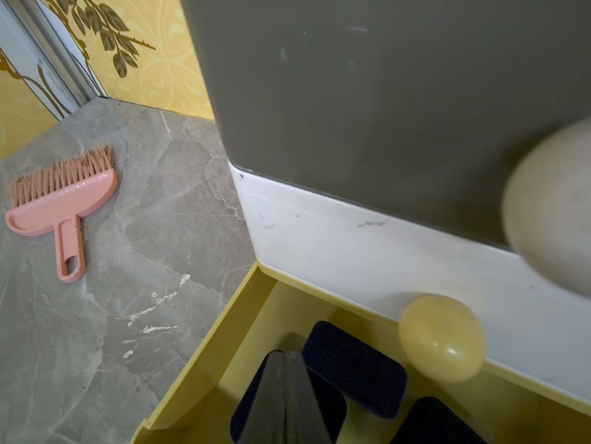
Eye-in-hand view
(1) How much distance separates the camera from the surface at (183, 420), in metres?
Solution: 0.151
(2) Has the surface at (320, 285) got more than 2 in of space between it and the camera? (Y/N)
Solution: Y.
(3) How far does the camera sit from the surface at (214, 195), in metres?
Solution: 0.297
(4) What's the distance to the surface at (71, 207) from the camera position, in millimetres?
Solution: 285
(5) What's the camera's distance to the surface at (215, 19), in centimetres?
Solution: 6.2
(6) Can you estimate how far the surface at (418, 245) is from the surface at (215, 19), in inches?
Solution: 3.3
